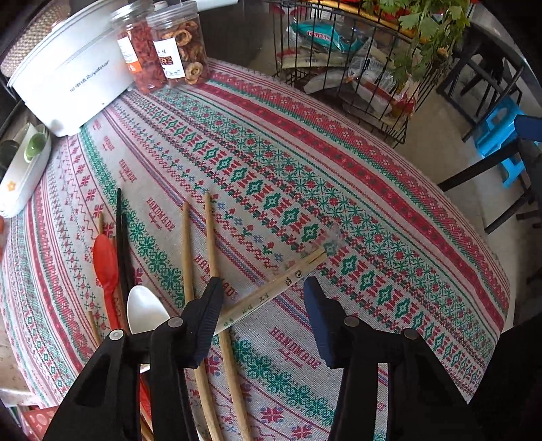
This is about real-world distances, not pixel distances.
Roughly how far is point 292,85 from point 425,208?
364 mm

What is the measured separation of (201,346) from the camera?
68 mm

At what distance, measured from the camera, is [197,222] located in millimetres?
152

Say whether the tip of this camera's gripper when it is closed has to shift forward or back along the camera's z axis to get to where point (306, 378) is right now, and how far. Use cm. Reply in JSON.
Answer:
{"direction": "back", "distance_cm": 1.9}

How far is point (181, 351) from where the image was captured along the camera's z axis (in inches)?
2.46

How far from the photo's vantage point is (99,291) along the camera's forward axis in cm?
13.3

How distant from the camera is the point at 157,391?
0.134ft

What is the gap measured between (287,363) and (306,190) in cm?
12.7

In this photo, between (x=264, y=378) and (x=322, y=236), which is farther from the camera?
(x=322, y=236)

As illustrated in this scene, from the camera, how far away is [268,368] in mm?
116

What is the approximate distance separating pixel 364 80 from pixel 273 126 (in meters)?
0.231

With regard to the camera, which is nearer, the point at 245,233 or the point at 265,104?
the point at 245,233

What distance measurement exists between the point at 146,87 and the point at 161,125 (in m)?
0.104

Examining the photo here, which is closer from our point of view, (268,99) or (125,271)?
(125,271)

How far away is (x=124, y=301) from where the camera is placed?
0.412 feet

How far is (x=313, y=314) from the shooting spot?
0.094 m

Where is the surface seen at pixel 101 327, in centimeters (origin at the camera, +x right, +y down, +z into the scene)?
(-14.0, 8.5, 12.2)

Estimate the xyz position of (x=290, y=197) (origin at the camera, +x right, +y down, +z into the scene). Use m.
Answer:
(0.019, -0.024, 0.156)

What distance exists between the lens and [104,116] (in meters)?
0.208

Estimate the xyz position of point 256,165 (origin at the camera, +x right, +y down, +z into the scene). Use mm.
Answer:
(-7, -53, 167)

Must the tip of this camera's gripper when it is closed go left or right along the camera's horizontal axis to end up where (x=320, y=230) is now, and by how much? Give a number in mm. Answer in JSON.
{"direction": "right", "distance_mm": 41}

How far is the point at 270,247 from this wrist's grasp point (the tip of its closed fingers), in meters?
0.026

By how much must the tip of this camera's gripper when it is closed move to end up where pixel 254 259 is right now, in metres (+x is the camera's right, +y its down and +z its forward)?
(-0.007, -0.014, 0.011)

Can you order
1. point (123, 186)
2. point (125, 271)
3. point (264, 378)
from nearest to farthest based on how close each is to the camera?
1. point (264, 378)
2. point (125, 271)
3. point (123, 186)

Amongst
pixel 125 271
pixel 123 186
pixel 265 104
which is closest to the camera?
pixel 125 271

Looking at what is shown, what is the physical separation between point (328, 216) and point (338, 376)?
0.118m

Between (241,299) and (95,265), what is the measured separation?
126 mm
